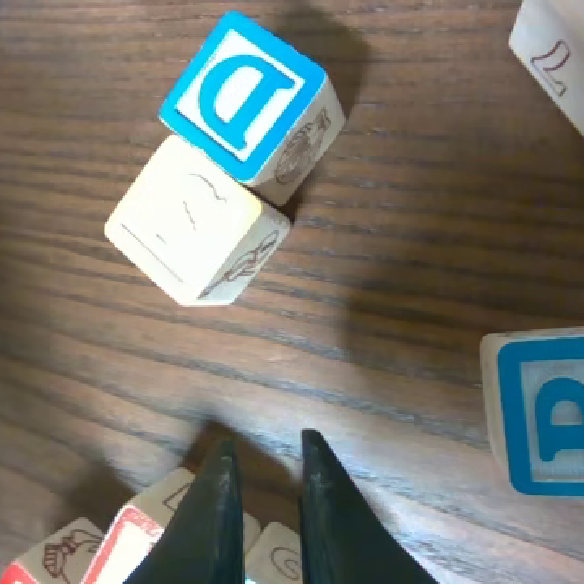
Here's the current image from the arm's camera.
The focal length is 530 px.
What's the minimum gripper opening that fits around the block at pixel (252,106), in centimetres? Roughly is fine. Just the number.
4

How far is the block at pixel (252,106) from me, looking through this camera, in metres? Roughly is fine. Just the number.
0.12

